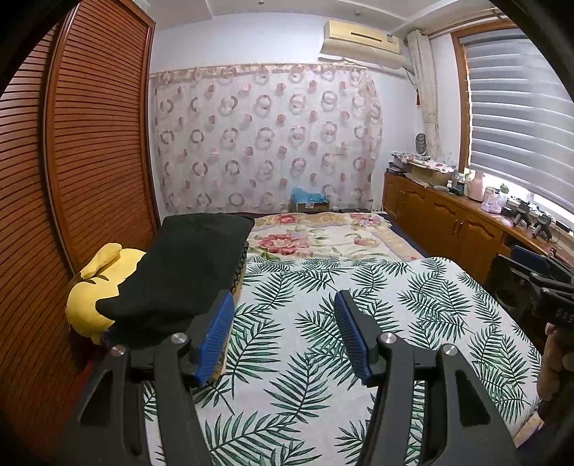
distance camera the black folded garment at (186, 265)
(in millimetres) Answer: Around 274 mm
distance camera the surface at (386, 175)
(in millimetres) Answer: Around 2152 mm
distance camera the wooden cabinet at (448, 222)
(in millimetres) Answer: Around 1319 mm
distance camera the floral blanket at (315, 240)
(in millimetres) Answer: Around 1216 mm
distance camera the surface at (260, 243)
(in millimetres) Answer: Around 1184 mm
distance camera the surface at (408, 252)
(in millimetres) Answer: Around 1065 mm
